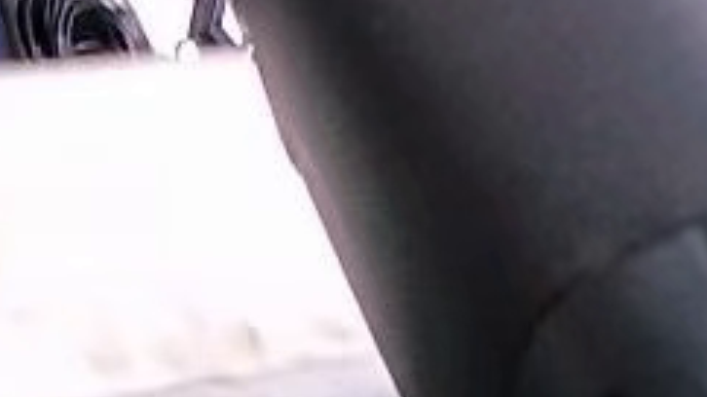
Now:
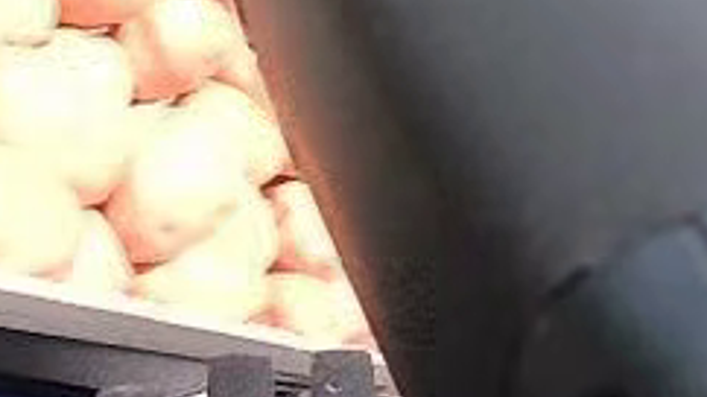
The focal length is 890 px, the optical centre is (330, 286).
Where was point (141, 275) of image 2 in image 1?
out of view
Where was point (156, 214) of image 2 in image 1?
out of view
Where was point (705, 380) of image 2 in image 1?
on the gripper
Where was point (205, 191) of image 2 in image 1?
out of view
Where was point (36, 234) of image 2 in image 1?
out of view
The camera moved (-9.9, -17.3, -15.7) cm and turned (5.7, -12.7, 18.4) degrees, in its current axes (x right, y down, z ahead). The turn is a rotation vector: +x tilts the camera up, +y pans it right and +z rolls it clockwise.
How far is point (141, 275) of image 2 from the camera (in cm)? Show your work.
In image 1: out of view, so can't triangulate
Depth ≈ 38.4 cm
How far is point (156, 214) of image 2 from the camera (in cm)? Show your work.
In image 1: out of view, so can't triangulate
Depth ≈ 37.2 cm
